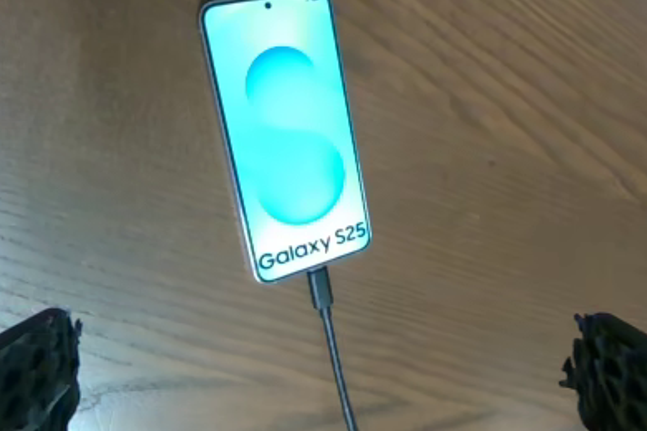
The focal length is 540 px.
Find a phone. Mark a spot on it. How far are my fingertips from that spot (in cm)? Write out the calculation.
Where the fingertips would meet: at (318, 344), depth ~ 9.5 cm
Phone: at (271, 38), depth ~ 26.9 cm
Forward = object depth - fingertip depth = 26.9 - 9.5 = 17.4 cm
Right of the fingertips ~ -2.6 cm
Down from the fingertips ~ -9.1 cm
Straight-line distance = sqrt(forward**2 + right**2 + down**2) = sqrt(17.4**2 + (-2.6)**2 + (-9.1)**2) = 19.8 cm
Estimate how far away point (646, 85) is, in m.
0.413
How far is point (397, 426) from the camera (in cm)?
33.9
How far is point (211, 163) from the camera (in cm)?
27.0
